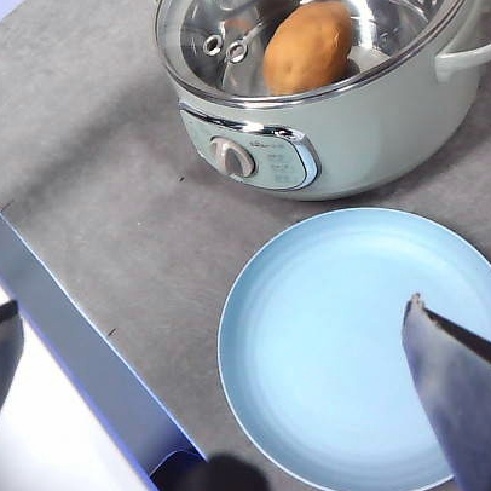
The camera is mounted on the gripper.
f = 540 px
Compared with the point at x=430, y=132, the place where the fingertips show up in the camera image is lower.
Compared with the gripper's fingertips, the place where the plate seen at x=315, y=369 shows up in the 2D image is lower.
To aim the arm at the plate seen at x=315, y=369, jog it 7.2 cm to the right and 17.5 cm down.
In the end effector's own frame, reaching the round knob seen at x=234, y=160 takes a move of 1.5 cm to the right, 4.1 cm down and 28.0 cm forward.
